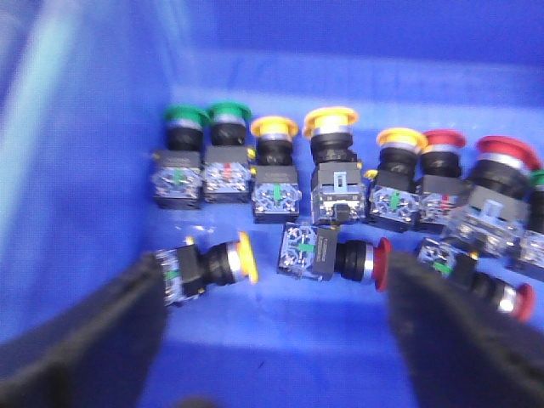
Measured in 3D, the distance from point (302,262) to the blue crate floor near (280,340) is 6 centimetres.
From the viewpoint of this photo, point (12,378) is 6 centimetres away.
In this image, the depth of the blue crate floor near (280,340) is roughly 29 centimetres.
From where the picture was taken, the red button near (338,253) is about 28 centimetres away.
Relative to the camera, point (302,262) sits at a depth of 28 centimetres.
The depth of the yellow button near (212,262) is 27 centimetres.
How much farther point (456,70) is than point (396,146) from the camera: 5 centimetres.
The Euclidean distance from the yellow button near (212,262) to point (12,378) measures 22 centimetres.
